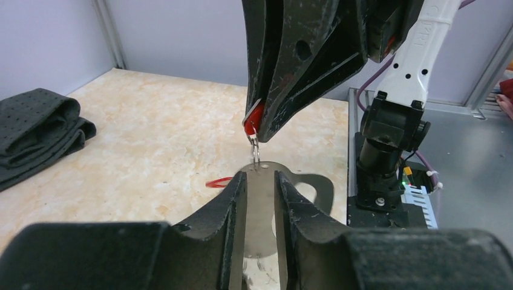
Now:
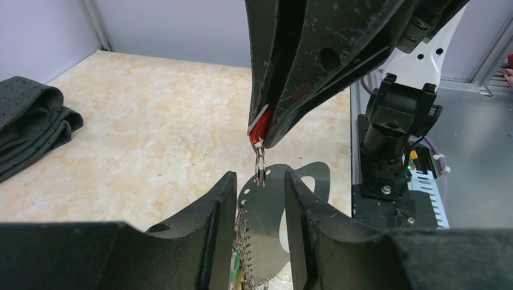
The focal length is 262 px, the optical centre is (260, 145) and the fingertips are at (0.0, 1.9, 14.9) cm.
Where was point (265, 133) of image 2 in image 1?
[258, 126]
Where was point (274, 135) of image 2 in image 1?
[266, 127]
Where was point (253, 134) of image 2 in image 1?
[248, 124]
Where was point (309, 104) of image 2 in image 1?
[297, 104]
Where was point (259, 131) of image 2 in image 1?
[253, 122]
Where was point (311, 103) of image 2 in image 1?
[299, 103]
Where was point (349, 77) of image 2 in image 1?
[330, 78]
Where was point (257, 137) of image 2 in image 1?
[251, 128]
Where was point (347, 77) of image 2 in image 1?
[327, 77]
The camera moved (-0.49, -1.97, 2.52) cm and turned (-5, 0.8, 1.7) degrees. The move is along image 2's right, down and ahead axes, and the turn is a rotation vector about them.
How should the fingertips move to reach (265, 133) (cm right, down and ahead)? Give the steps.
Same point in image 1: (258, 126)
Lens distortion: small
Corrected for the turn = (258, 126) rotated by (5, -0.8, -1.7) degrees = (253, 103)
Disparity in y = 103 - 133 = -30 px
Pixels from centre = 103 - 145 = -42 px
Depth = (focal length × move down - pixels from centre × move ahead) / disparity = (262 × (-1.97) - (-42) × 2.52) / (-30) = (-516.14 - (-105.84)) / (-30) = -410.3 / (-30) = 13.7 cm
Right of the camera = (x - centre x) × depth / focal length = (265 - 260) × 13.7 / 262 = 0.3 cm
Down from the camera = (y - centre y) × depth / focal length = (133 - 145) × 13.7 / 262 = -0.6 cm
Offset = (right, down, depth) - fingertips = (0.3, -0.6, 13.7) - (0.0, 1.9, 14.9) = (0.3, -2.5, -1.2) cm
Is that point where the fingertips would close? no
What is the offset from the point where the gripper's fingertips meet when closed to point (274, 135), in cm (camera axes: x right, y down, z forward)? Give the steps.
Same point in image 1: (266, 127)
Lens distortion: small
Corrected for the turn = (266, 127) rotated by (5, -0.8, -1.7) degrees = (261, 104)
Disparity in y = 104 - 135 = -31 px
Pixels from centre = 104 - 145 = -41 px
Depth = (focal length × move down - pixels from centre × move ahead) / disparity = (262 × (-1.97) - (-41) × 2.52) / (-31) = (-516.14 - (-103.32)) / (-31) = -412.82 / (-31) = 13.3 cm
Right of the camera = (x - centre x) × depth / focal length = (274 - 260) × 13.3 / 262 = 0.7 cm
Down from the camera = (y - centre y) × depth / focal length = (135 - 145) × 13.3 / 262 = -0.5 cm
Offset = (right, down, depth) - fingertips = (0.7, -0.5, 13.3) - (0.0, 1.9, 14.9) = (0.7, -2.4, -1.6) cm
Is that point where the fingertips would close? no
